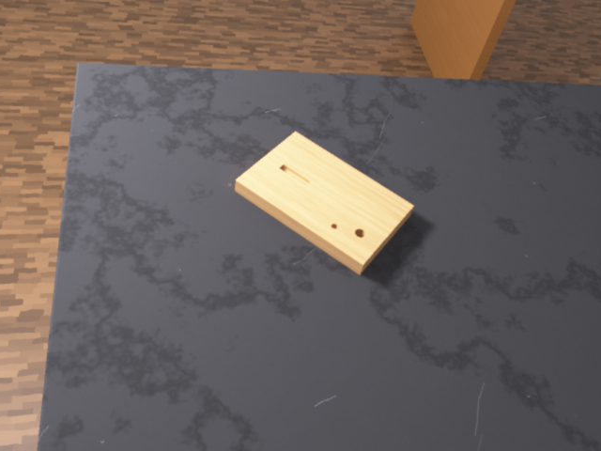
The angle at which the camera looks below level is 50 deg.
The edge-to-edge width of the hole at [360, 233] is 0.9 centimetres.
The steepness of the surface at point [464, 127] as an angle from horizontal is 0 deg.
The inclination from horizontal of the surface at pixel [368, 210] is 0 deg.
